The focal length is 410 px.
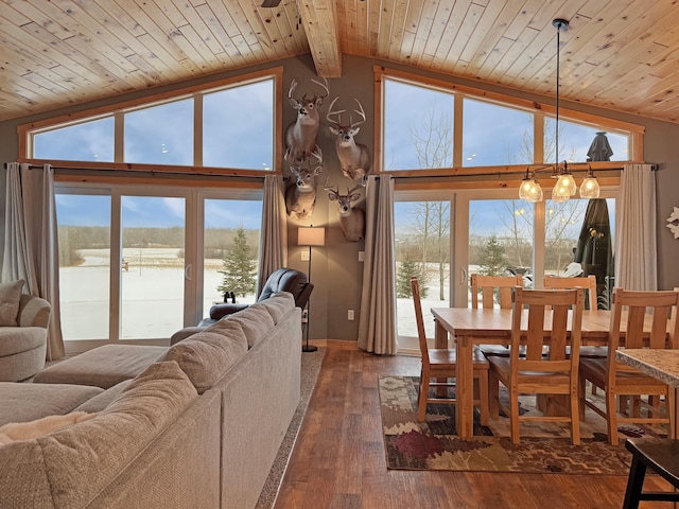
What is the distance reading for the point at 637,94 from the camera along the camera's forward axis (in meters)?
4.06

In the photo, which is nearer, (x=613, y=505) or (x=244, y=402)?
(x=244, y=402)

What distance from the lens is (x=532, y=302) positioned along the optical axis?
2.54 m

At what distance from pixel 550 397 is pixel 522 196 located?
1.54 m

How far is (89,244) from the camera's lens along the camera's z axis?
494 centimetres

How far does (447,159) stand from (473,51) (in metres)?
1.20

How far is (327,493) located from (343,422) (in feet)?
2.84

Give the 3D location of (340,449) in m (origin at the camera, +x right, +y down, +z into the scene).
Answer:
(0.00, 1.22, 2.57)

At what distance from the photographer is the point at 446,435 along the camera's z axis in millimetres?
2793

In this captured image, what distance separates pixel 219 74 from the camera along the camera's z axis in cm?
513

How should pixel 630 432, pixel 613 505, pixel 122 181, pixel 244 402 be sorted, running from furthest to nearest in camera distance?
pixel 122 181, pixel 630 432, pixel 613 505, pixel 244 402

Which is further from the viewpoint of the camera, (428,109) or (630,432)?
(428,109)

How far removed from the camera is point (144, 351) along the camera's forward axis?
9.82ft

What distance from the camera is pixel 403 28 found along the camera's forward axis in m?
4.13

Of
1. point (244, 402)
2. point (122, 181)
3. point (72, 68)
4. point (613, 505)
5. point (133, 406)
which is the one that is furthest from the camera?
point (122, 181)

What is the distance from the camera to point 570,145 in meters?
4.66

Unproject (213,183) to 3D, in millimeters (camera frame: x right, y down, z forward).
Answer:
(-1558, -874, 5078)

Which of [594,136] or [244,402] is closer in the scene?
[244,402]

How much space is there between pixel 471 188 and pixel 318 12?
2.53m

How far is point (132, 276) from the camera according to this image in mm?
4988

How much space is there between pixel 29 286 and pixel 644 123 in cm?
694

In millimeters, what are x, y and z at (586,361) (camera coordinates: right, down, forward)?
(1823, 788, 3029)

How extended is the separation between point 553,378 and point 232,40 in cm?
440
